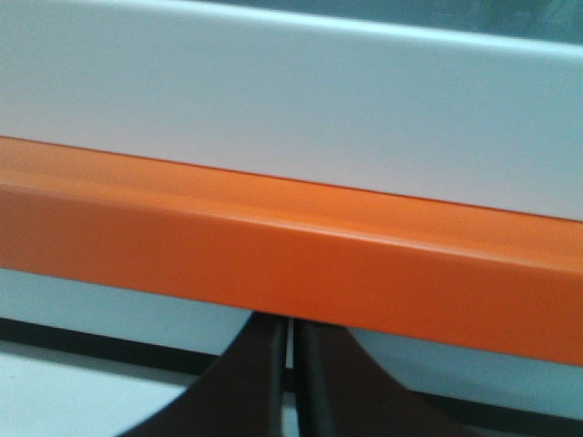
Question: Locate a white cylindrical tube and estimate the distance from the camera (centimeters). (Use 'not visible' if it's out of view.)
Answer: not visible

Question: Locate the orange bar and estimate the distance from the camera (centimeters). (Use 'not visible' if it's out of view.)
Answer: (274,240), 9.2 cm

